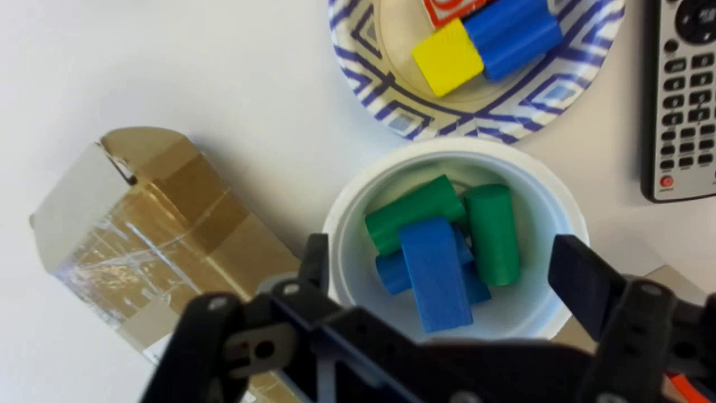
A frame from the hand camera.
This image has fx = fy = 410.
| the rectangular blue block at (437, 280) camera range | 10.1 in |
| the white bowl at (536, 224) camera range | 10.4 in |
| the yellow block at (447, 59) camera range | 9.3 in |
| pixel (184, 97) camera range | 11.1 in |
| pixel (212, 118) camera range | 11.2 in |
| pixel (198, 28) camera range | 10.4 in |
